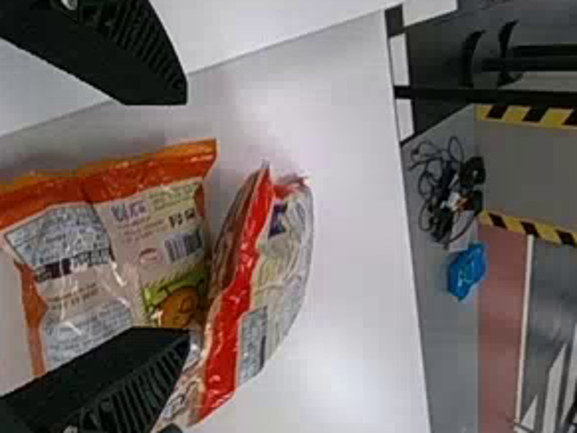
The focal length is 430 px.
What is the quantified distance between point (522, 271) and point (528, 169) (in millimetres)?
1534

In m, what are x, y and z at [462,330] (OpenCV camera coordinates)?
(1.135, 0.745, 2.680)

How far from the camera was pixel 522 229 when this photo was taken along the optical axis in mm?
2195

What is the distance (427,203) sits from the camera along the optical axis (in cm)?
199.3

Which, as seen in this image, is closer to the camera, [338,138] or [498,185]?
[338,138]

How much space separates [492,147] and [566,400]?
607.2 centimetres

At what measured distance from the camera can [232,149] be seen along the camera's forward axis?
0.393 metres

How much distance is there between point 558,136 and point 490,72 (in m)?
0.462

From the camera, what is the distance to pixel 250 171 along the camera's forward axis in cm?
41.2

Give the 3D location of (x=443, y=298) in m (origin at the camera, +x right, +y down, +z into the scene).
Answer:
(0.883, 0.471, 2.367)

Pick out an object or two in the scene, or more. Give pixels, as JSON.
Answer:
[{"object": "red-striped bag", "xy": [260, 292]}, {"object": "orange bag", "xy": [141, 241]}]

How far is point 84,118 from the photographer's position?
1.012ft

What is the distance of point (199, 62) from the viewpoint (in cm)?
31.7

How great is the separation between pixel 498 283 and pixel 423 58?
1.904m

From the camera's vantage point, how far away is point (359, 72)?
47.3cm

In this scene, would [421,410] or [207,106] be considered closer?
[207,106]

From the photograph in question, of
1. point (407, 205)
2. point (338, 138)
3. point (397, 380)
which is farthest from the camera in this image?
point (407, 205)

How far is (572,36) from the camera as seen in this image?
111.07 inches
